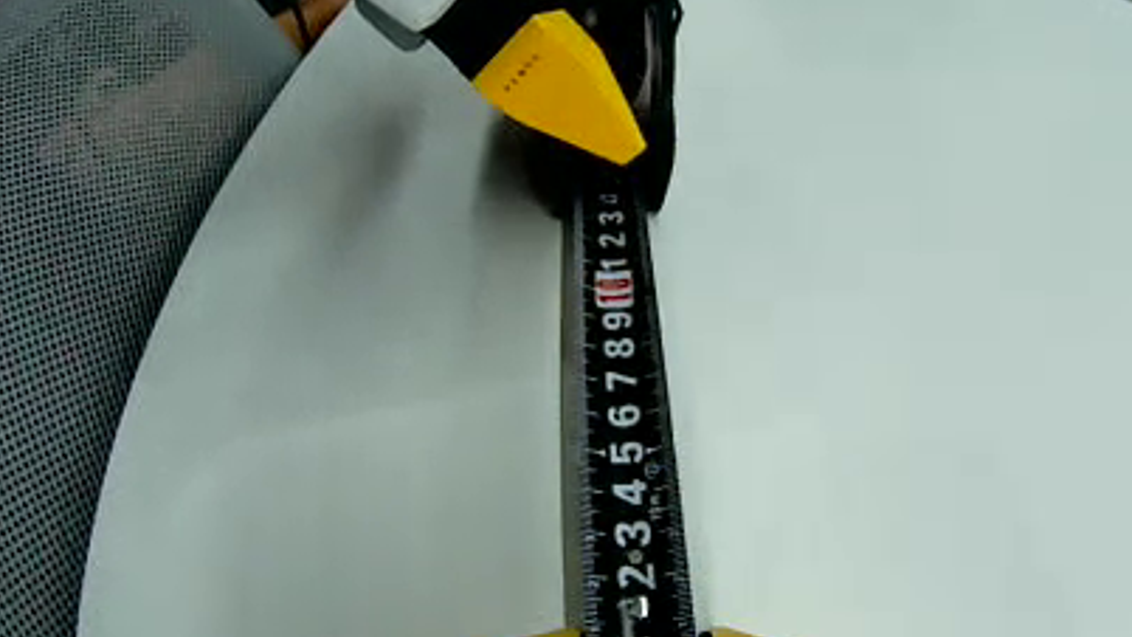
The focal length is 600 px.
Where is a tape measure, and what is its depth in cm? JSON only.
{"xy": [634, 607], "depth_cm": 11.0}
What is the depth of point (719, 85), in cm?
25.2
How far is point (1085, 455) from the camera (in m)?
0.154
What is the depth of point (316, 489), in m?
0.145
